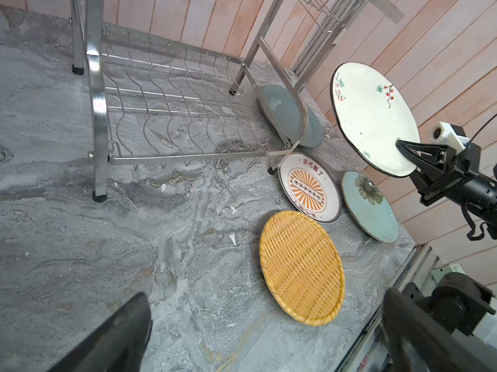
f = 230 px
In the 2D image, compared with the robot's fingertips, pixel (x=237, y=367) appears lower.
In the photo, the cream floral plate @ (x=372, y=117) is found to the right of the gripper.
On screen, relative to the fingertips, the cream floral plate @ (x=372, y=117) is higher.
